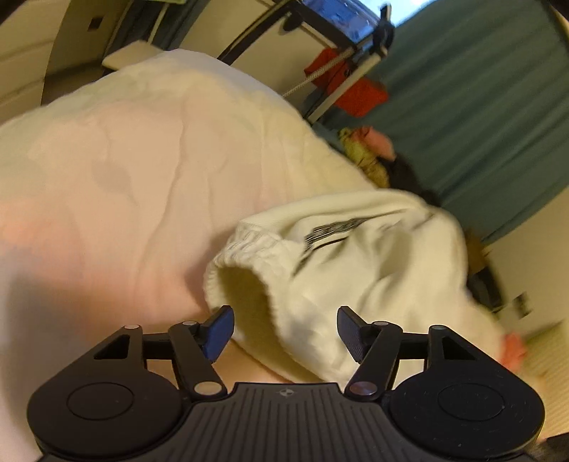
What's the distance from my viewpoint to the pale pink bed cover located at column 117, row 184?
Roughly 0.6 feet from the viewpoint.
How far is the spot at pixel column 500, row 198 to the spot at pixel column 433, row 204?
Somewhere around 2.5 feet.
